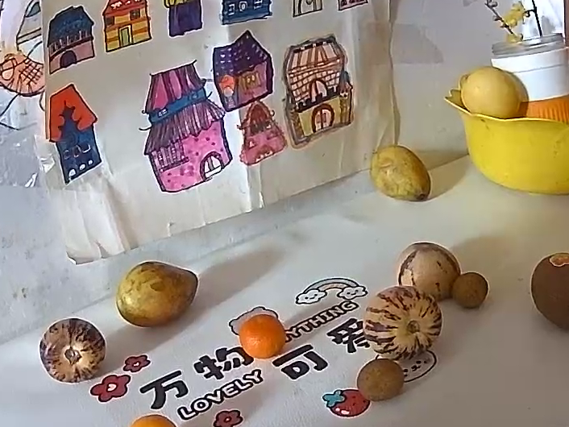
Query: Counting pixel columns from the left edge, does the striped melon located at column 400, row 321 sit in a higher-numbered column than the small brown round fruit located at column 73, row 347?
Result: yes
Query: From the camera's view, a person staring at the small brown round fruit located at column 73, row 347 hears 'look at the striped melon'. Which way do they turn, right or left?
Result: right
